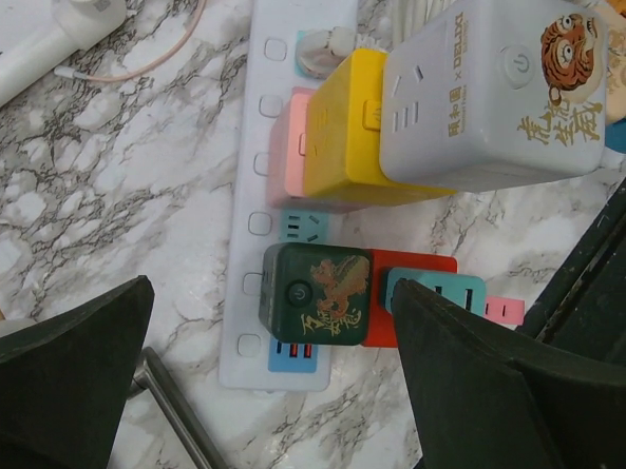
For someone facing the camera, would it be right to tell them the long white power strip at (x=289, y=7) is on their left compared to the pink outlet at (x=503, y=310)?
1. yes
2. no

2

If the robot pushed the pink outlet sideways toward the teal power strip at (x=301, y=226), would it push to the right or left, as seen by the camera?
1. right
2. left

2

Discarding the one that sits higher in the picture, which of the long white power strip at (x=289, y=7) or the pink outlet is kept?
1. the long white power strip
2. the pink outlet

2

